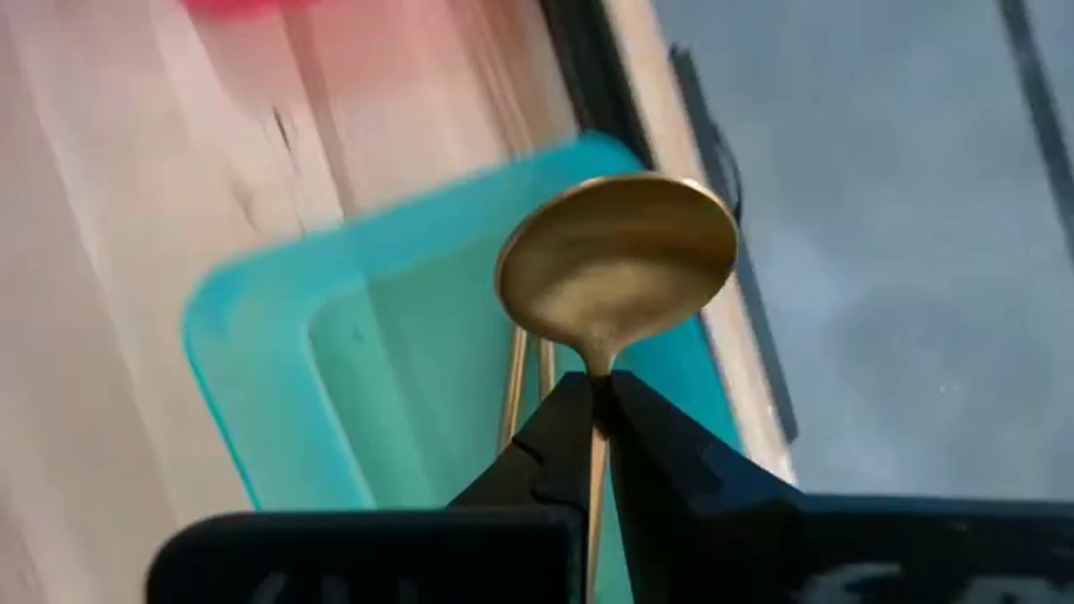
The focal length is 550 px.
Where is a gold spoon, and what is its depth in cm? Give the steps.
Position in the image: (618, 267)
Edge pixels: (539, 335), (694, 184)
Size in the image = sqrt((694 - 539)^2 + (335 - 184)^2) = 216 px
Actual size: about 4.0 cm
Distance from the camera = focal length * actual size / size in the image = 550 * 4.0 / 216 = 10.2 cm
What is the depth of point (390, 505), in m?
0.204
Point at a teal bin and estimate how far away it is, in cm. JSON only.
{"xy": [267, 369], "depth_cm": 20.0}
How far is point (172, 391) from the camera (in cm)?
19.5
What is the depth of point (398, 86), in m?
0.208
